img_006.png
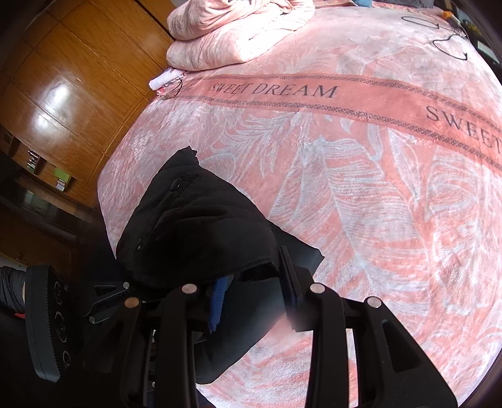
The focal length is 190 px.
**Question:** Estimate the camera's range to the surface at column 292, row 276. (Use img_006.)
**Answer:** It's roughly 3.5 inches from the lens.

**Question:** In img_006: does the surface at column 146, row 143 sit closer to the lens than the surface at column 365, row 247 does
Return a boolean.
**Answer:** false

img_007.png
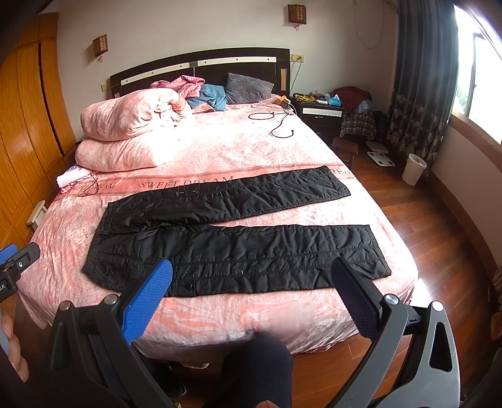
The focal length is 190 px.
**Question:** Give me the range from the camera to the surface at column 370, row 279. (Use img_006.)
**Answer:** About 6.5 inches.

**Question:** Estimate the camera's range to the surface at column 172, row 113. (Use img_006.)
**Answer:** 23.9 inches or so.

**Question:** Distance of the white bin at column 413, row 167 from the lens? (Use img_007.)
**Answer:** Roughly 54.7 inches from the viewpoint.

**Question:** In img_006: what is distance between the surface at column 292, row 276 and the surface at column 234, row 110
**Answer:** Roughly 16.3 inches.

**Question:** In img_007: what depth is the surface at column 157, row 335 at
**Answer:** The depth is 13.4 inches.

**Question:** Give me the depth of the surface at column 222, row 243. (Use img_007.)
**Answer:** The camera is 20.6 inches from the surface at column 222, row 243.

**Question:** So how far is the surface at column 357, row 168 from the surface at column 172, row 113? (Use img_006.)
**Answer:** 25.5 inches

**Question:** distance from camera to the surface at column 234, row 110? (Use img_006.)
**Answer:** Around 16.1 inches.

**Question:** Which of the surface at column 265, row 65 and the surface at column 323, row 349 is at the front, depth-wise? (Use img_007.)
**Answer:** It's the surface at column 323, row 349.

